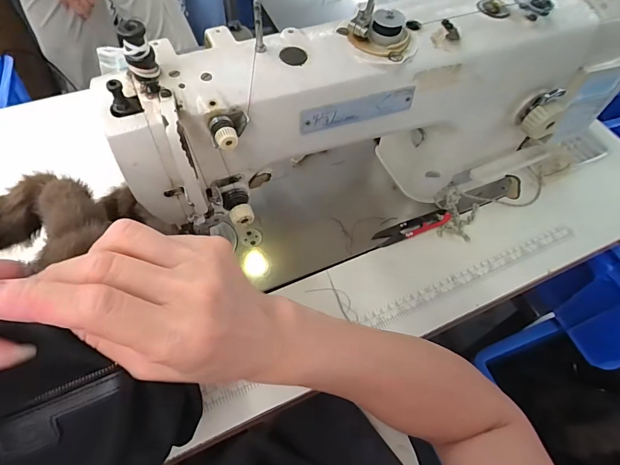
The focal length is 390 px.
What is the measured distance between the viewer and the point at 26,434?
0.247 m

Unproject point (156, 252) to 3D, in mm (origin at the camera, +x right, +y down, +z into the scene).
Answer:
(-74, 9, 186)

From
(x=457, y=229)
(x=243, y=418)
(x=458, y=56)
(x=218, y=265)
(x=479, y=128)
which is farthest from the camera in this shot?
(x=457, y=229)

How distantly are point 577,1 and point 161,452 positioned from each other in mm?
540

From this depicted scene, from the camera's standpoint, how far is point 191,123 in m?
0.280

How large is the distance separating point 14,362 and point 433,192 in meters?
0.467

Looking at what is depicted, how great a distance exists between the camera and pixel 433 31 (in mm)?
336

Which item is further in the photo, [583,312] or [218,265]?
[583,312]

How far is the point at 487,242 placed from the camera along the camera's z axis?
1.627 feet

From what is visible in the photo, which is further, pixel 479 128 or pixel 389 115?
pixel 479 128

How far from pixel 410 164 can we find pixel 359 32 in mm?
225

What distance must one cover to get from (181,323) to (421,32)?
31.1cm

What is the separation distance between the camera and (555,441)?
0.808 metres

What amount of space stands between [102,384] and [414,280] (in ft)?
1.109

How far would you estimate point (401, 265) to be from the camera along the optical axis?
0.472 metres

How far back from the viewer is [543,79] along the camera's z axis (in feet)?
1.340

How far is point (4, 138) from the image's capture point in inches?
22.44

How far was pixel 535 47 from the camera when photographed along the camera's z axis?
36.9 centimetres

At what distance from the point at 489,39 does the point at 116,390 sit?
41.0 cm

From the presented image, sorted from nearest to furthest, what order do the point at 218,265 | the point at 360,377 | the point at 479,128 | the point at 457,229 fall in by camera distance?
the point at 218,265 → the point at 360,377 → the point at 479,128 → the point at 457,229

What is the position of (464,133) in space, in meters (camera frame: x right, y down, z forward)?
(0.174, -0.112, 0.434)

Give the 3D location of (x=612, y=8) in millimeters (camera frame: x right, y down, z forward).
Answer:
(306, -227, 390)
